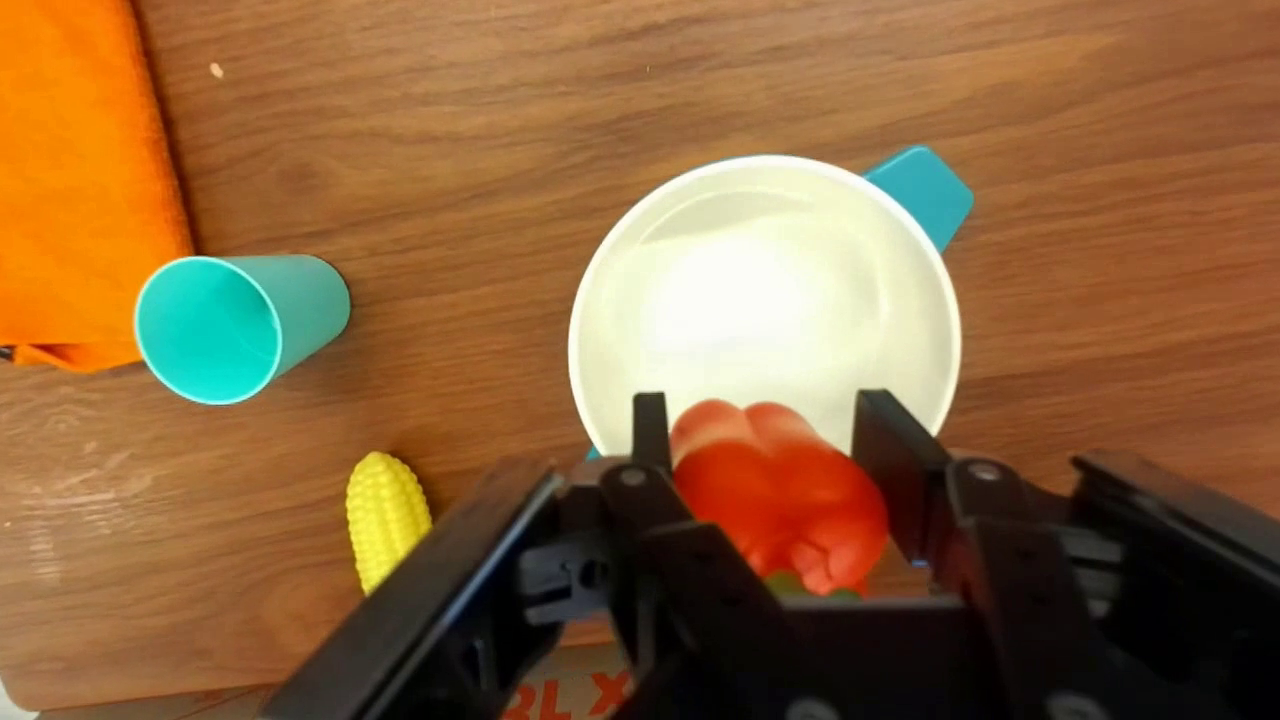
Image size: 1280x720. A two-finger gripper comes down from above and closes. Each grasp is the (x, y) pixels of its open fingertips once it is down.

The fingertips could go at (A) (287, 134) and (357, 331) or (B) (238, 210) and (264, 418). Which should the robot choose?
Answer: B

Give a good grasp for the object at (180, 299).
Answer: [[221, 222], [294, 408]]

